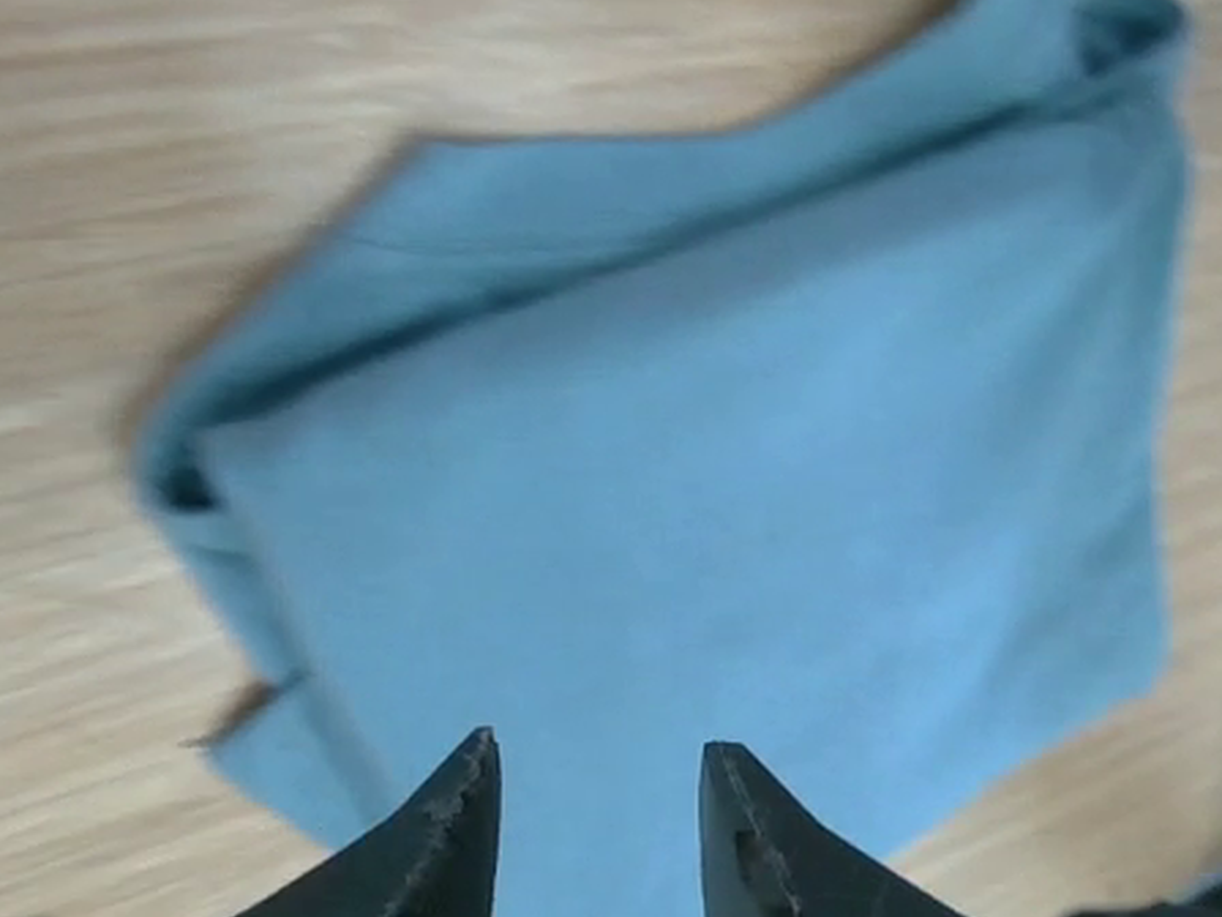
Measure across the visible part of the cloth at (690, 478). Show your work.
Actual size ≈ 29.1 cm
Edge pixels: (229, 774), (1184, 162)
Size in pixels = √((1184 - 229)² + (774 - 162)²) = 1134 px
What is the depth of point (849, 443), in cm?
26.5
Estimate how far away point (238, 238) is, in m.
0.207
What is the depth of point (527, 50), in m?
0.217
